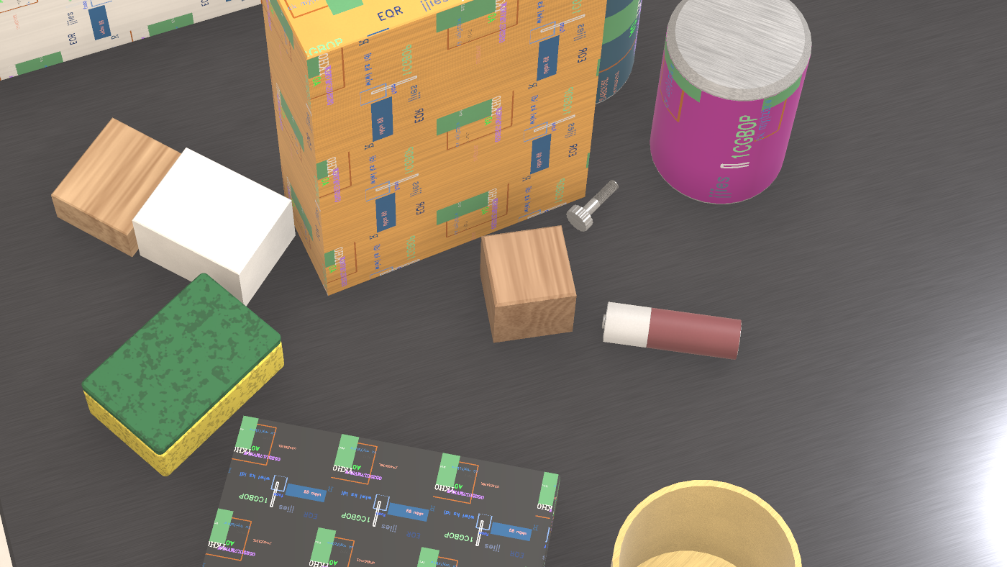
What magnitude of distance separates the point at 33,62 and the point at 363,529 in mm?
345

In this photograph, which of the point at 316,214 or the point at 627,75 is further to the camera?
the point at 627,75

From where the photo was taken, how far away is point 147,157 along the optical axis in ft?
3.903

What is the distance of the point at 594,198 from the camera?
1.201 m

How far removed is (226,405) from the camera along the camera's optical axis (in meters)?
1.128

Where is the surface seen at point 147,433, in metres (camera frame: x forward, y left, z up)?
(1.102, 0.175, -0.074)

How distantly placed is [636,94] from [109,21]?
0.294 metres

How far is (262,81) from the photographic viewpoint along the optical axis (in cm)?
124.4

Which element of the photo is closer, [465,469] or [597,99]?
[465,469]

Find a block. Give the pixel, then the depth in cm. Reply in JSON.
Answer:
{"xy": [113, 184], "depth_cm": 118.1}

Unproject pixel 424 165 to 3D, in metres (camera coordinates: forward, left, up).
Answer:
(1.109, 0.039, 0.058)

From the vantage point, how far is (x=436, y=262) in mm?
1191

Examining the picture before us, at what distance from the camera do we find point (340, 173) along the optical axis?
108.0 cm

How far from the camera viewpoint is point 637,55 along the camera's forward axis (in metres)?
1.259

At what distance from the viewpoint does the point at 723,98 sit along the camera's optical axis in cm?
112.0

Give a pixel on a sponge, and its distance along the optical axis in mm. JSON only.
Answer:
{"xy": [183, 373], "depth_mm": 1119}

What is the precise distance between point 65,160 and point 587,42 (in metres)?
0.314

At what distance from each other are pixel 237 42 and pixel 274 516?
304 millimetres

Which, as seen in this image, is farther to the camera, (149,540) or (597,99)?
(597,99)
